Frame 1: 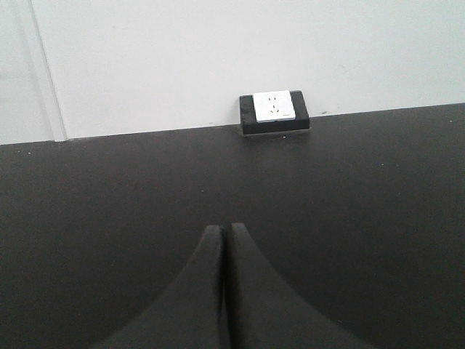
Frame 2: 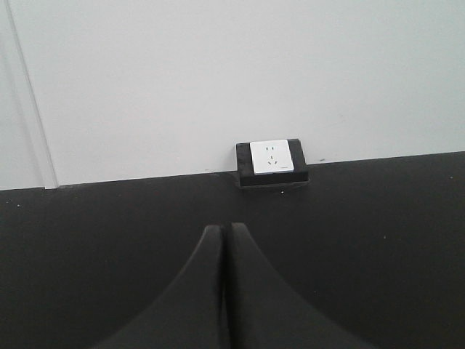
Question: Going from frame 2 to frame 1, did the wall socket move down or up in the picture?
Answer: up

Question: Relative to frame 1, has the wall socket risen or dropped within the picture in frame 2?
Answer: dropped

